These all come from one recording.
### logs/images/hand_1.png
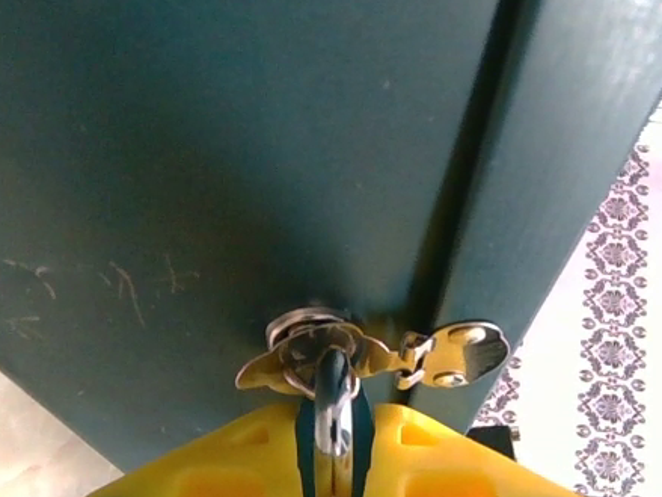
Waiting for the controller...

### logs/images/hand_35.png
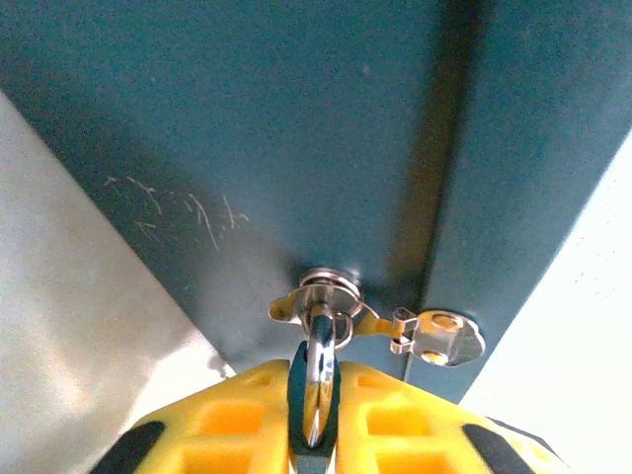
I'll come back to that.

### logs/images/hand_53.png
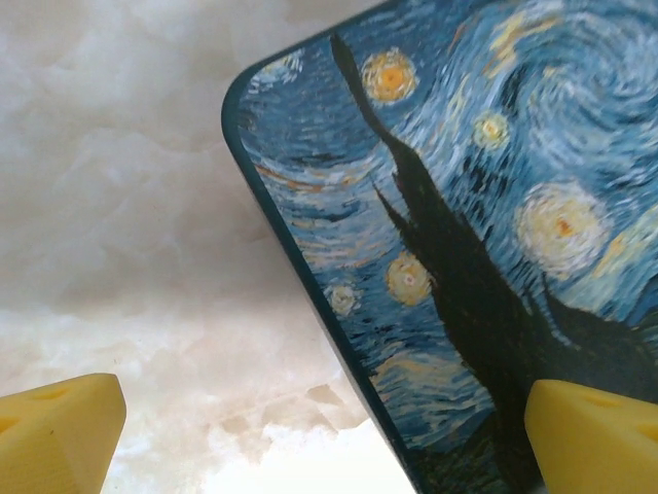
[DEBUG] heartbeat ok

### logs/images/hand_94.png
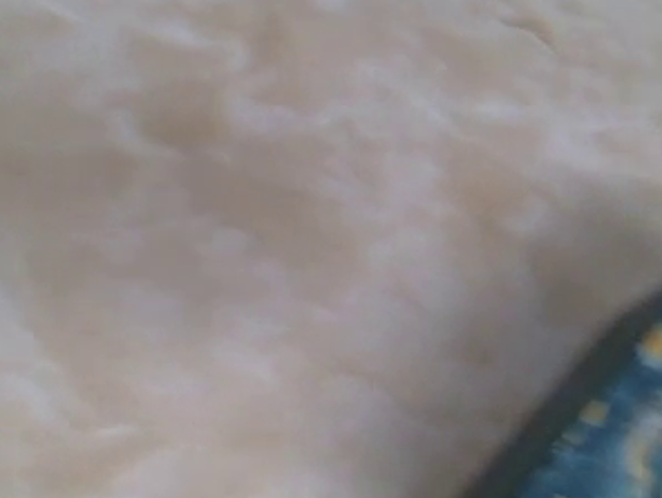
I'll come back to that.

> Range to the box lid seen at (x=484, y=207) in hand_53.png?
The box lid seen at (x=484, y=207) in hand_53.png sits about 9.4 cm away.
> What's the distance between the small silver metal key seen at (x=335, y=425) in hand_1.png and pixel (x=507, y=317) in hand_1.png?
My estimate is 2.9 cm.
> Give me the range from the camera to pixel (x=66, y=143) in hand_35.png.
Close to 6.1 cm.
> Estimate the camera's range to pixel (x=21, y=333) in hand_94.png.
31.1 cm from the camera.
